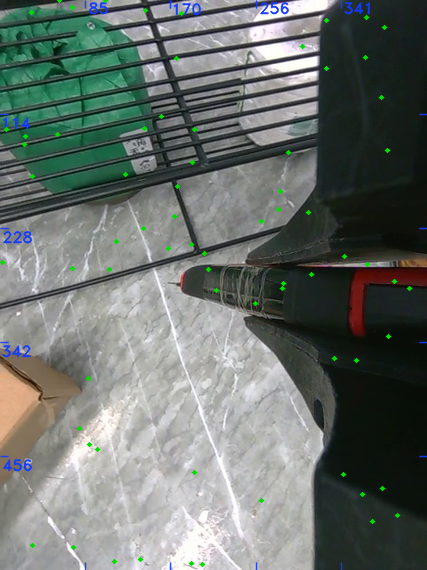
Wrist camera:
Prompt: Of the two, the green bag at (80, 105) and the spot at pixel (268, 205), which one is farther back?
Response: the spot at pixel (268, 205)

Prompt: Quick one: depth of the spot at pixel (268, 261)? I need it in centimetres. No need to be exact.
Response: 12 cm

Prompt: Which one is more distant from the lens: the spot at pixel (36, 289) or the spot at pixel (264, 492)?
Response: the spot at pixel (36, 289)

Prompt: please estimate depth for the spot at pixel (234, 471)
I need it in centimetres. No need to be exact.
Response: 28 cm

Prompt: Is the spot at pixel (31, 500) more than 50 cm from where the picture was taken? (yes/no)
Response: no

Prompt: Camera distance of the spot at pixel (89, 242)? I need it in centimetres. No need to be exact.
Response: 33 cm

